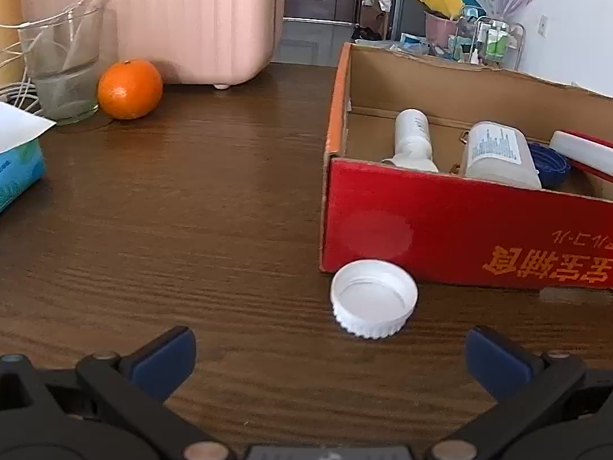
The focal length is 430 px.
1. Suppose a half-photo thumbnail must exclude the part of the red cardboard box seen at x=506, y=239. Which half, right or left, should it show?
left
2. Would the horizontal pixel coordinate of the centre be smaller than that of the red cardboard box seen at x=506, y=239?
yes
